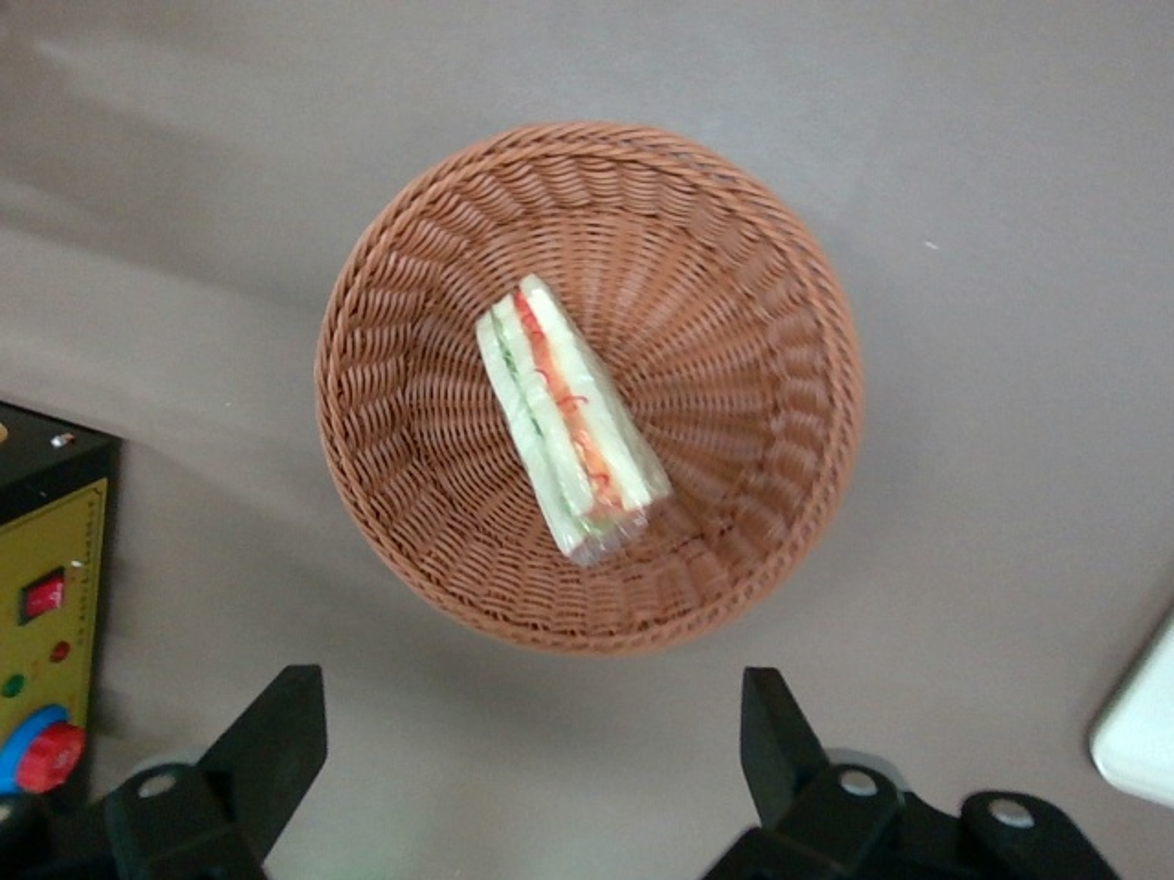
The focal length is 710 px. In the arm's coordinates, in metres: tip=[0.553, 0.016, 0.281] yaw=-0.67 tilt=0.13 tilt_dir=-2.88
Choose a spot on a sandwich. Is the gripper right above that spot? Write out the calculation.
Sandwich: pixel (569, 424)
Going straight down, the gripper lands at: (592, 464)
Offset right in the image ≈ -0.012 m
Offset up in the image ≈ 0.015 m
Image right, in the arm's axes = (cos(yaw), sin(yaw)) = (cos(-0.67), sin(-0.67)) = (0.784, -0.621)
Image up, in the arm's axes = (-sin(yaw), cos(yaw)) = (0.621, 0.784)
Move = offset right · image right + offset up · image up = -0.012 · (0.784, -0.621) + 0.015 · (0.621, 0.784) = (0.000, 0.019) m
Goal = tip + move = (0.553, 0.016) + (0.000, 0.019) = (0.553, 0.035) m
Distance to move = √(0.000² + 0.019²) = 0.019 m
Lined up (within 0.02 m)? 0.019 < 0.02, so yes
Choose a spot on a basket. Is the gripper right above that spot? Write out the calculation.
Basket: pixel (769, 369)
Going straight down, the gripper lands at: (592, 464)
Offset right in the image ≈ 0.095 m
Offset up in the image ≈ 0.028 m
Image right, in the arm's axes = (cos(yaw), sin(yaw)) = (cos(-0.67), sin(-0.67)) = (0.784, -0.621)
Image up, in the arm's axes = (-sin(yaw), cos(yaw)) = (0.621, 0.784)
Move = offset right · image right + offset up · image up = 0.095 · (0.784, -0.621) + 0.028 · (0.621, 0.784) = (0.092, -0.037) m
Goal = tip + move = (0.553, 0.016) + (0.092, -0.037) = (0.645, -0.021) m
Distance to move = √(0.092² + (-0.037)²) = 0.099 m
Lined up (within 0.02 m)? 0.099 ≥ 0.02, so no
